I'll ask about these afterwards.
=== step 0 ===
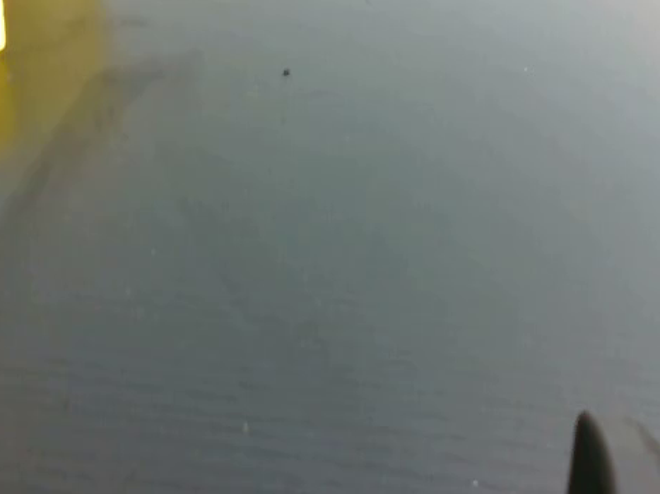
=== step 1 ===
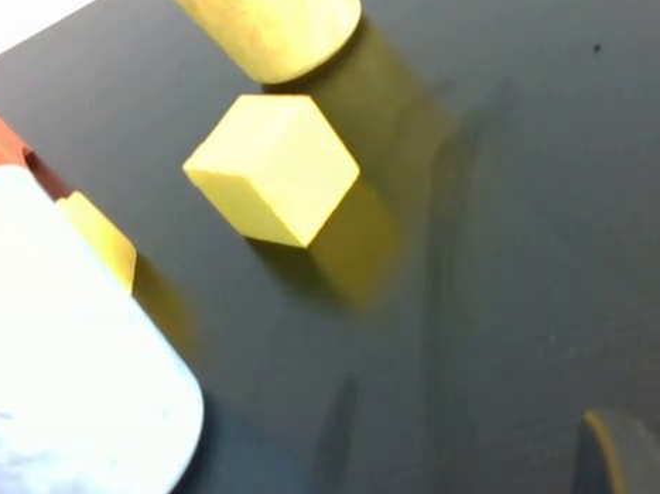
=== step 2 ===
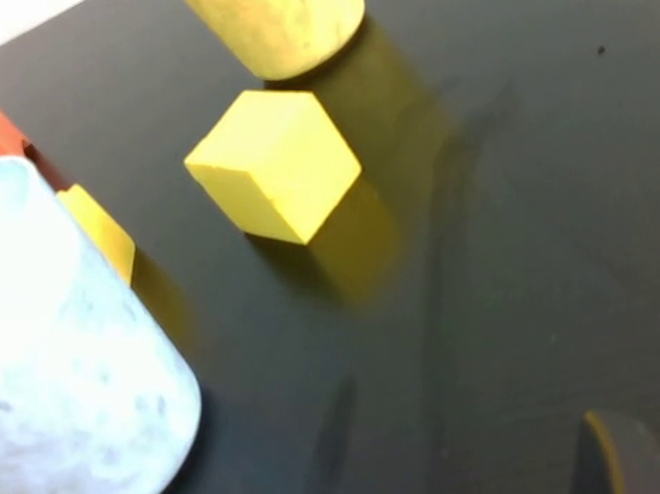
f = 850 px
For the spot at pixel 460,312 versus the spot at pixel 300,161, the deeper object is the spot at pixel 300,161.
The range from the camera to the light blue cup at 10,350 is 18.0 centimetres.
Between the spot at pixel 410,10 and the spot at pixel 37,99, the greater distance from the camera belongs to the spot at pixel 37,99.
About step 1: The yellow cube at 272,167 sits 22.8 centimetres from the camera.
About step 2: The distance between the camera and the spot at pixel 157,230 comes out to 29.1 centimetres.
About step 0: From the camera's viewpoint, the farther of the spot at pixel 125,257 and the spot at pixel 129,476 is the spot at pixel 125,257.
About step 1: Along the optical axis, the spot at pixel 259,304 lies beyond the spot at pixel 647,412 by 7.8 centimetres.
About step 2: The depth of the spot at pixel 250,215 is 24.8 centimetres.
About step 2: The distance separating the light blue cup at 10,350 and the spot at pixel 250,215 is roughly 8.7 centimetres.
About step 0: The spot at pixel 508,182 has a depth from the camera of 21.4 centimetres.
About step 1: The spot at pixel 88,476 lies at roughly 20.4 centimetres from the camera.
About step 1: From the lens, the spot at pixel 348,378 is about 20.4 centimetres away.
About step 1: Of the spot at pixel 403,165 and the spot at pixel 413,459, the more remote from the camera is the spot at pixel 403,165.
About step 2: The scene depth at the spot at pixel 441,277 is 21.0 centimetres.
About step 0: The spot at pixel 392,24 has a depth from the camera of 26.5 centimetres.
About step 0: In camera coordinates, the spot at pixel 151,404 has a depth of 14.7 centimetres.
